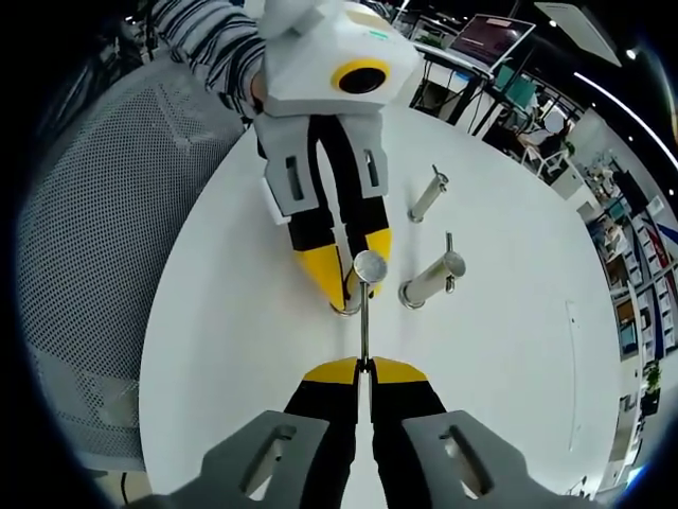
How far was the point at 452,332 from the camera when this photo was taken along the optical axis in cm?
18.7

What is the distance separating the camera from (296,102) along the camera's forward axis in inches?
3.05

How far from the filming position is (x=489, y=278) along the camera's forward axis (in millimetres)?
232

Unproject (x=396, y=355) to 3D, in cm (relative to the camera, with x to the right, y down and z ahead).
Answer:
(3.5, 7.8, 16.6)

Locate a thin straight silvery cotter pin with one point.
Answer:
[364, 317]

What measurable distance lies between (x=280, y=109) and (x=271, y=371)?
160 mm

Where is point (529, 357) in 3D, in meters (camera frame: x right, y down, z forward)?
(0.218, 0.122, 0.192)

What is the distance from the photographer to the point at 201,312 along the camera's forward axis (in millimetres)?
143

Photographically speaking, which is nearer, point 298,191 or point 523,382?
point 298,191

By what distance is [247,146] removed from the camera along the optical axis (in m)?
0.24

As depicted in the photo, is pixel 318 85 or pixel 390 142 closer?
pixel 318 85

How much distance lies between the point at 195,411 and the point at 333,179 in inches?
10.30

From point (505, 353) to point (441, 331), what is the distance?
9.7 cm

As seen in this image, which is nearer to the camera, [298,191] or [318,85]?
[318,85]

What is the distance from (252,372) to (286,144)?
0.488 feet

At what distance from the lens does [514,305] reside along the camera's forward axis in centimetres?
22.3

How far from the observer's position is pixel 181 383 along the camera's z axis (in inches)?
4.37

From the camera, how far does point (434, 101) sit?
1932 mm
